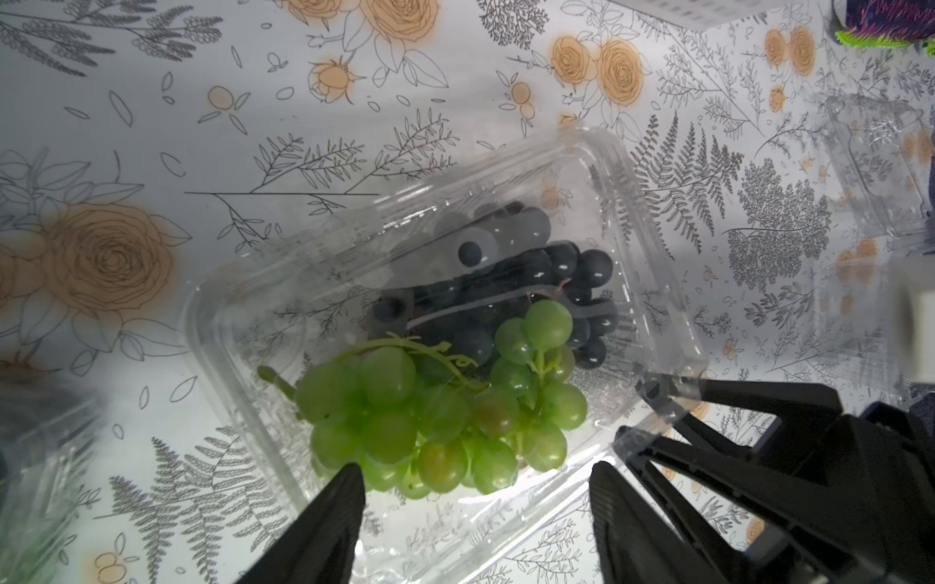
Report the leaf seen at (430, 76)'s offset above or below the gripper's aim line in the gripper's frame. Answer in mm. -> 104 mm up
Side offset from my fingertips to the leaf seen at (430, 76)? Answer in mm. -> 23 mm left
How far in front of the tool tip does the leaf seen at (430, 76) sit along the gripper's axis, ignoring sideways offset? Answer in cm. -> 14.4 cm
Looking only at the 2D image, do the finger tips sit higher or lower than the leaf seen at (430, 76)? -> lower
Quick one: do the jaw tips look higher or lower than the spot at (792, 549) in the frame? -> higher
